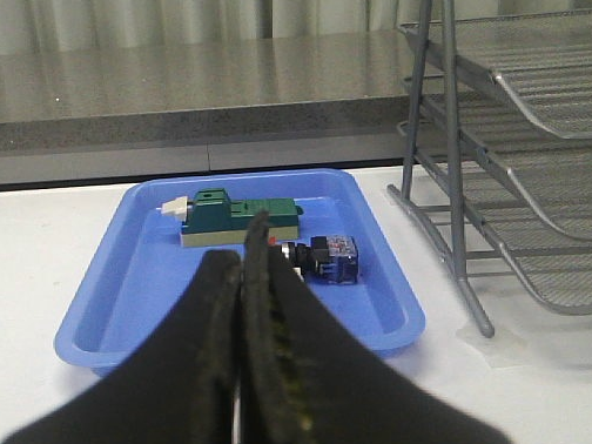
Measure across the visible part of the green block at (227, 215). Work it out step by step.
Actual size ≈ 12.2 cm
Edge pixels: (184, 219), (302, 210)
Size in pixels = sqrt((302 - 184)^2 + (219 - 210)^2) = 118 px
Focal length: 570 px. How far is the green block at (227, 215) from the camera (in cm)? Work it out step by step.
Distance from the camera = focal length * actual size / size in pixels = 570 * 12.2 / 118 = 58.9 cm
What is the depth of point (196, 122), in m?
0.740
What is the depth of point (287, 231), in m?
0.578
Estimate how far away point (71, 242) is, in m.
0.616
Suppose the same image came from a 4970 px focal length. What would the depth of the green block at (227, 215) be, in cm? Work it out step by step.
Distance from the camera = focal length * actual size / size in pixels = 4970 * 12.2 / 118 = 513.8 cm
